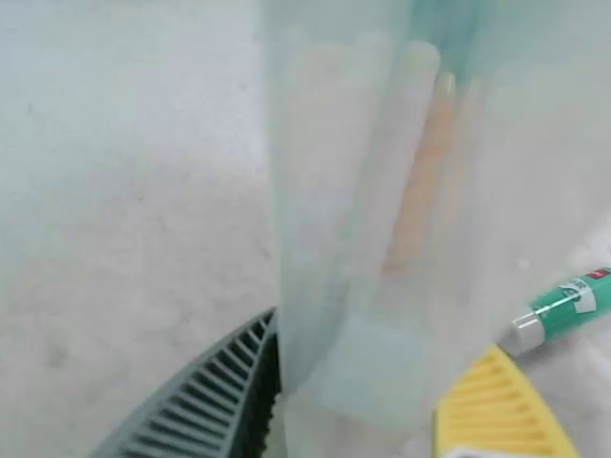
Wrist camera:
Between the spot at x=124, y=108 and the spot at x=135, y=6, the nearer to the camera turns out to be the spot at x=124, y=108.
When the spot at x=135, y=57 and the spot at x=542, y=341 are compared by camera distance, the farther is the spot at x=135, y=57.
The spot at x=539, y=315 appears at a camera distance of 19.9 centimeters.
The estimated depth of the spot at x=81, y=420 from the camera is 18.9 centimeters.
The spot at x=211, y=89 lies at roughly 29.6 centimeters from the camera.
